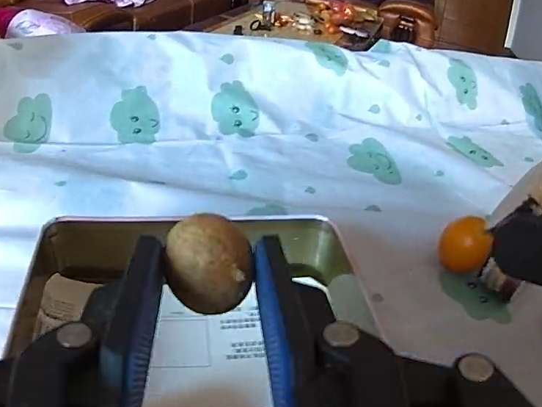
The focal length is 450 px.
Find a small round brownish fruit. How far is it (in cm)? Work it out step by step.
Pixel: (210, 256)
Endpoints: (207, 213), (211, 313)
Size in the image = √((211 − 207)² + (313 − 213)²) = 100 px
True size ≈ 2.7 cm
Depth = focal length × true size ÷ size in the image = 450 × 2.7 ÷ 100 = 12.2 cm
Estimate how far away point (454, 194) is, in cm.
33.1
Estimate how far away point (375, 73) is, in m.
0.44
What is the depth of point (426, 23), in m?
3.10
